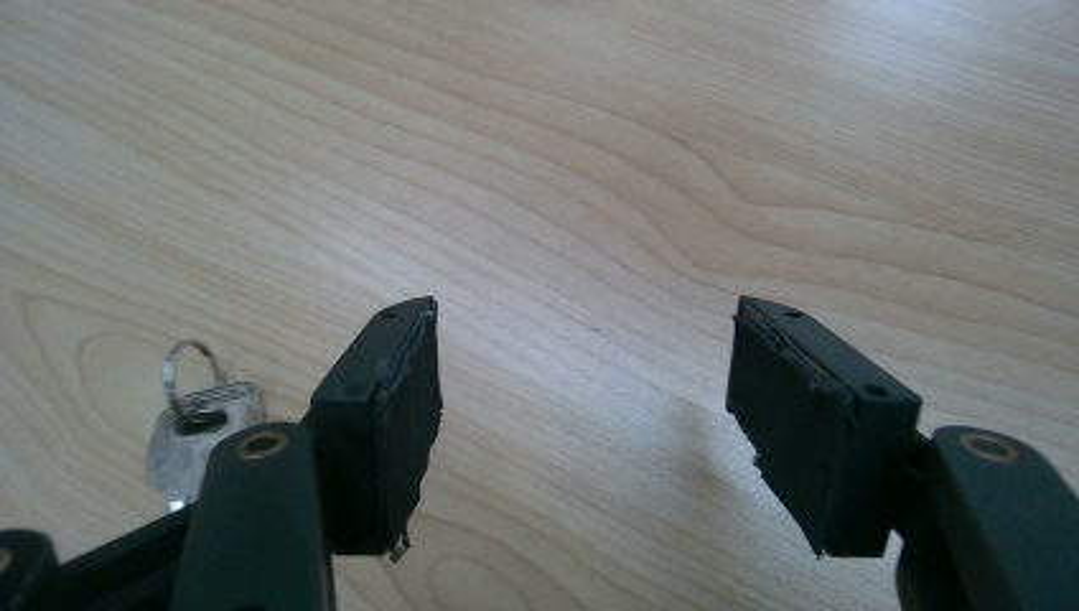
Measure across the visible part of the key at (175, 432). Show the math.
True size: about 2.7 cm
Edge pixels: (146, 468), (223, 377)
Size in pixels = sqrt((223 - 146)^2 + (468 - 377)^2) = 119 px
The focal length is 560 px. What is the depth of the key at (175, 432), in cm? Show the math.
Distance = focal length * true size / size in pixels = 560 * 2.7 / 119 = 12.7 cm
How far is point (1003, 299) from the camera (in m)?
0.14
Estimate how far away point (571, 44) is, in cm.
18.4
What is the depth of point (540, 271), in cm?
15.1
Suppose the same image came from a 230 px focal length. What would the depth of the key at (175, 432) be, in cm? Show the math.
Distance = focal length * true size / size in pixels = 230 * 2.7 / 119 = 5.2 cm
